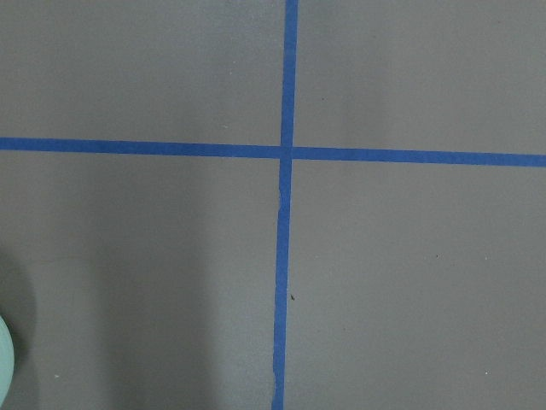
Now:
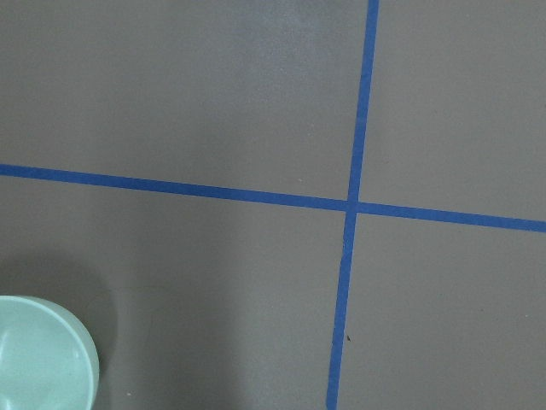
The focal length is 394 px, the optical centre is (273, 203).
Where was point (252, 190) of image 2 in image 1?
[171, 141]
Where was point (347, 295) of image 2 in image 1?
[288, 251]
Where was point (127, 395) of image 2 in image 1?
[55, 376]
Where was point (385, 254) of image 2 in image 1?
[326, 202]
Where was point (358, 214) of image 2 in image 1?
[293, 161]
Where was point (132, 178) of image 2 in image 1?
[34, 138]
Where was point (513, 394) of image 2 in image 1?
[475, 343]
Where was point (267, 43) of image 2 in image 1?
out of view
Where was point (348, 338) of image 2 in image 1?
[292, 297]
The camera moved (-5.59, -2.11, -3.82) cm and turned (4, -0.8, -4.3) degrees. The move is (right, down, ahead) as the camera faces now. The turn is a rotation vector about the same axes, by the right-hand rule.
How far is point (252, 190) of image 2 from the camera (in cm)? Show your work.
Same point in image 1: (171, 141)
Lens distortion: small
Corrected for the turn = (171, 141) rotated by (-4, 0.8, 4.3) degrees = (182, 162)
Parallax in x = 182 - 252 = -70 px
Pixels from centre = 182 - 273 = -91 px
Depth = (focal length · move right - pixels from centre · move ahead) / parallax = (394 · (-5.59) - (-91) · (-3.82)) / (-70) = (-2202.46 - 347.62) / (-70) = -2550.08 / (-70) = 36.4 cm
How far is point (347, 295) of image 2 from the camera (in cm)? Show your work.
Same point in image 1: (288, 251)
Lens distortion: small
Corrected for the turn = (288, 251) rotated by (-4, 0.8, 4.3) degrees = (289, 280)
Parallax in x = 289 - 347 = -58 px
Pixels from centre = 289 - 273 = 16 px
Depth = (focal length · move right - pixels from centre · move ahead) / parallax = (394 · (-5.59) - 16 · (-3.82)) / (-58) = (-2202.46 - (-61.12)) / (-58) = -2141.34 / (-58) = 36.9 cm
